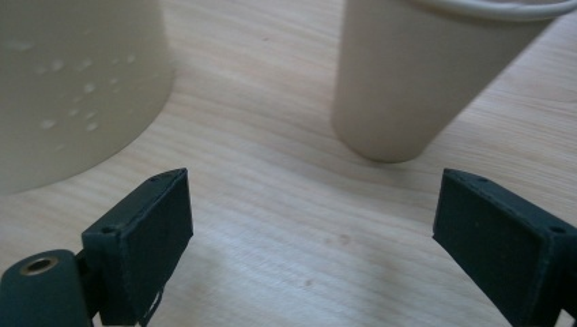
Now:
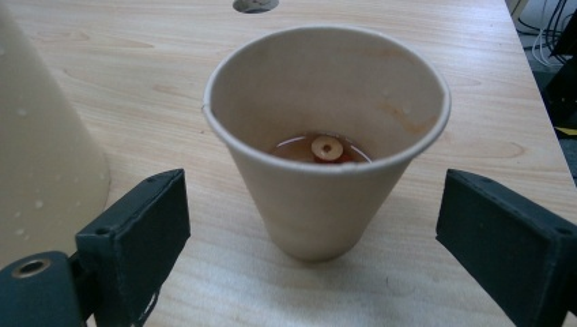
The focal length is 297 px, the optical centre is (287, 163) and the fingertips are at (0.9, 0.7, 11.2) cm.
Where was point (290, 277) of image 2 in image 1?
[357, 171]
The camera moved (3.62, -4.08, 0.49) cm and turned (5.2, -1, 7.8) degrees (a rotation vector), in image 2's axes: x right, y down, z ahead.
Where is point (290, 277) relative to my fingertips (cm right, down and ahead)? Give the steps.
Same point in image 1: (357, 171)
Lens distortion: small
Without the rotation = (357, 171) rotated by (-5.2, 1, -7.8) degrees = (365, 188)
Parallax in y = 188 - 277 = -89 px
Pixels from centre = 188 - 163 = 25 px
Depth = (focal length * move down - pixels from centre * move ahead) / parallax = (297 * (-4.08) - 25 * 0.49) / (-89) = (-1211.76 - 12.25) / (-89) = -1224.01 / (-89) = 13.8 cm
Right of the camera = (x - centre x) * depth / focal length = (290 - 287) * 13.8 / 297 = 0.1 cm
Down from the camera = (y - centre y) * depth / focal length = (277 - 163) * 13.8 / 297 = 5.3 cm
Offset = (right, down, depth) - fingertips = (0.1, 5.3, 13.8) - (0.9, 0.7, 11.2) = (-0.8, 4.6, 2.6) cm
Between the fingers? no
